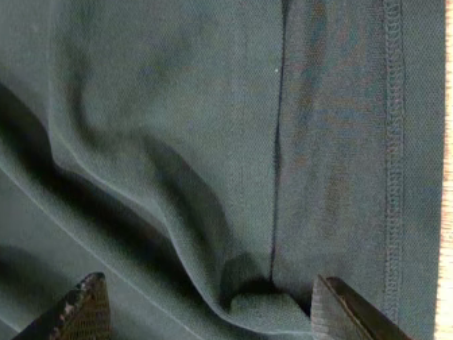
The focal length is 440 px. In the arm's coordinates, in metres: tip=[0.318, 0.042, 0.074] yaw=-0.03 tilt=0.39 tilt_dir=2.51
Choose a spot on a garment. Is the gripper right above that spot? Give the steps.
Garment: at (119, 54)
Spot straight below the gripper: (291, 180)
Offset right in the image: about -0.076 m
Offset up in the image: about 0.048 m
Image right, in the arm's axes = (cos(yaw), sin(yaw)) = (cos(-0.03), sin(-0.03)) = (1.000, -0.030)
Image up, in the arm's axes = (-sin(yaw), cos(yaw)) = (0.030, 1.000)
Move = offset right * image right + offset up * image up = -0.076 * (1.000, -0.030) + 0.048 * (0.030, 1.000) = (-0.075, 0.050) m
Goal = tip + move = (0.318, 0.042) + (-0.075, 0.050) = (0.243, 0.092) m
Distance to move = sqrt((-0.075)^2 + 0.050^2) = 0.090 m
Lined up (within 0.02 m)? 0.090 >= 0.02, so no
